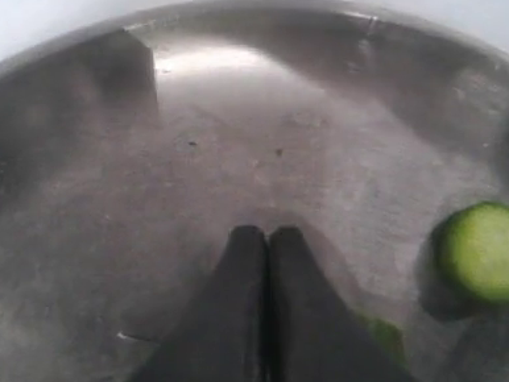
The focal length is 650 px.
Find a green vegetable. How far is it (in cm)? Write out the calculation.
Position in the image: (491, 256)
Edges: (490, 202), (490, 302)
Apparent span = 302 − 202 = 100 px
True span ≈ 2.5 cm
Depth = focal length × true span / apparent span = 650 × 2.5 / 100 = 16.2 cm
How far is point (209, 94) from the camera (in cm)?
17.0
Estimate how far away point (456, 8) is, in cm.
19.9
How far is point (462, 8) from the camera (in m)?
0.199
